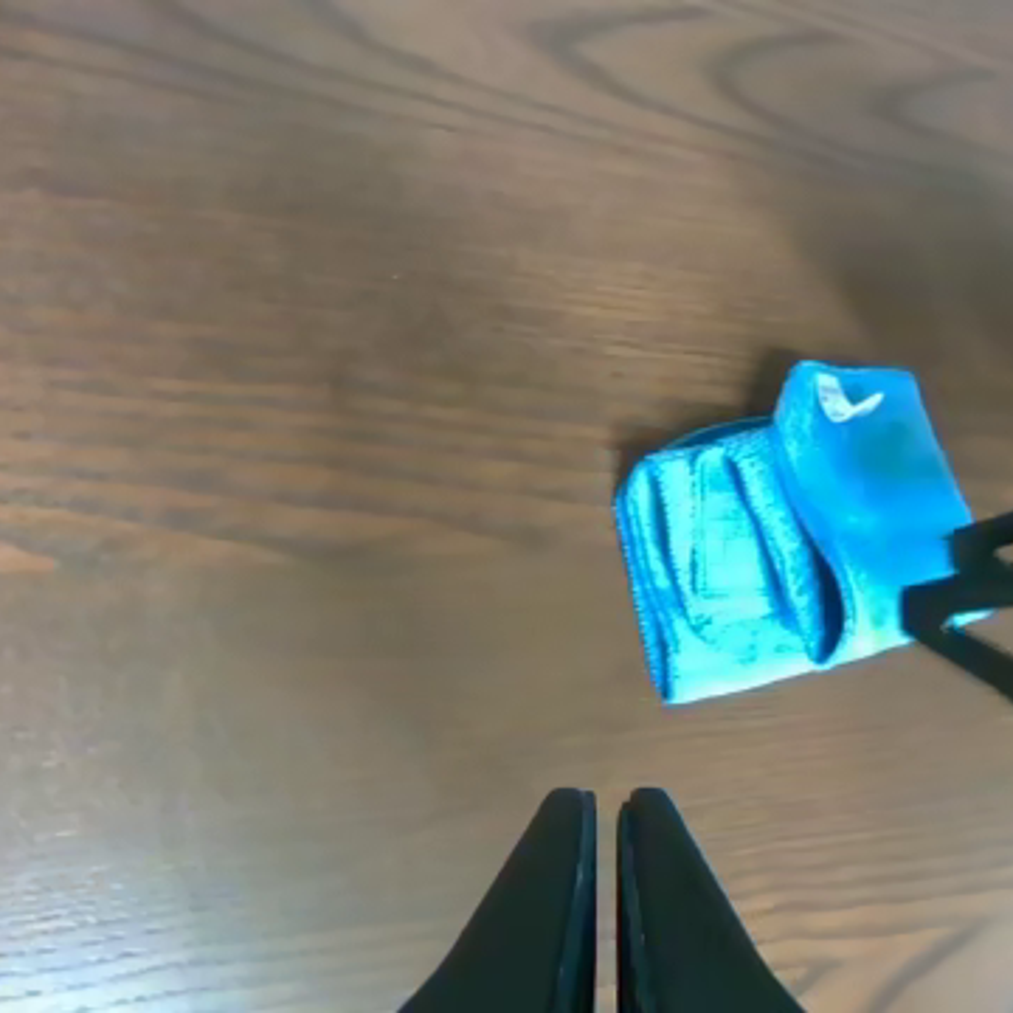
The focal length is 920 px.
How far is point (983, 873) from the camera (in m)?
0.416
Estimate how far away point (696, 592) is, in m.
0.369
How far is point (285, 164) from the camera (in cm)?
37.5
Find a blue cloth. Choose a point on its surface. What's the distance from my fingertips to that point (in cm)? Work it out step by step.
Where the fingertips would meet: pixel (591, 832), depth: about 9.5 cm
Blue cloth: pixel (792, 516), depth: about 38.1 cm
Forward = object depth - fingertip depth = 38.1 - 9.5 = 28.6 cm
Right of the fingertips: about 8.1 cm
Down from the fingertips: about -3.1 cm
Total distance = sqrt(forward^2 + right^2 + down^2) = sqrt(28.6^2 + 8.1^2 + (-3.1)^2) = 29.9 cm
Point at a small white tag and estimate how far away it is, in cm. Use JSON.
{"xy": [834, 403], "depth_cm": 39.5}
